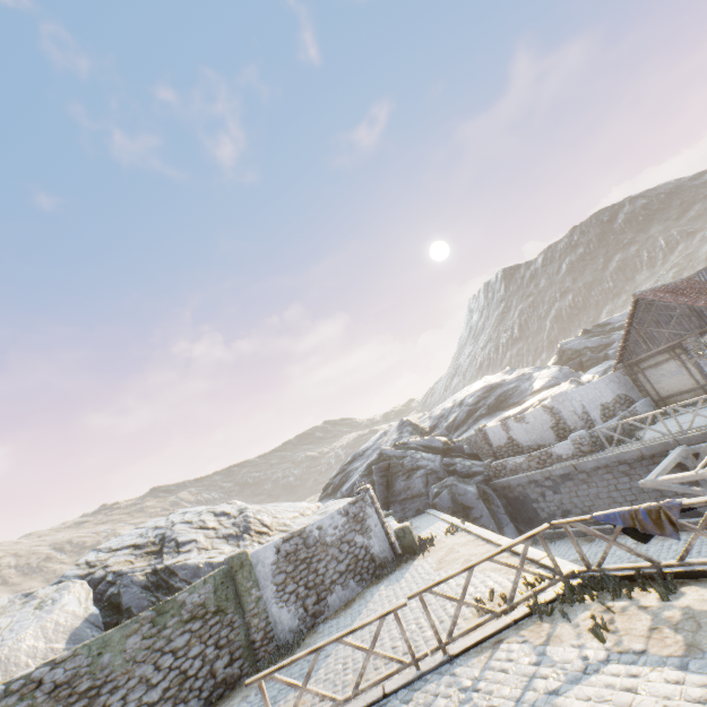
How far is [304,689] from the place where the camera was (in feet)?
22.8

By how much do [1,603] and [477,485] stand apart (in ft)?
73.1

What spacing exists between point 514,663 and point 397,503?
18928mm

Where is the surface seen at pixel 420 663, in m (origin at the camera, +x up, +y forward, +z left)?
(-6.26, 7.28, -1.34)

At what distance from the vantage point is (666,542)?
13979mm

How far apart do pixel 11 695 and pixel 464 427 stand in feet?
98.0

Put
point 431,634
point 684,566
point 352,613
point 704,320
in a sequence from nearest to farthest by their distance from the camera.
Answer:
point 684,566 < point 431,634 < point 352,613 < point 704,320

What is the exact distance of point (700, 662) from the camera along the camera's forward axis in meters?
4.65

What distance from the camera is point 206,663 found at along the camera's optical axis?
10.2 meters

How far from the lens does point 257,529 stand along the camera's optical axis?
63.9 feet

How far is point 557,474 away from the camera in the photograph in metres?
18.5

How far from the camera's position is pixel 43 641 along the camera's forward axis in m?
10.6

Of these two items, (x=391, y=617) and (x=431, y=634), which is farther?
(x=391, y=617)

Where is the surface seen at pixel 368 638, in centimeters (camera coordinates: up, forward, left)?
(-751, 949, -39)

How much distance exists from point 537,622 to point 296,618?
8.22m

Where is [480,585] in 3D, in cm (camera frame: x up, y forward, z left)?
(-613, 953, -333)

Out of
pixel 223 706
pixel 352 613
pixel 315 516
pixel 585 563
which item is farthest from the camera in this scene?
pixel 315 516

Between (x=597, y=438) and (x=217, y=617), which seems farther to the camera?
(x=597, y=438)

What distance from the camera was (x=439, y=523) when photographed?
18207 millimetres

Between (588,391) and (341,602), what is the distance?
16.1 metres

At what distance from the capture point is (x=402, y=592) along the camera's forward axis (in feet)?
37.9

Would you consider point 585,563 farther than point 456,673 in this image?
Yes

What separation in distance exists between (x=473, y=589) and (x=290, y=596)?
20.5 ft
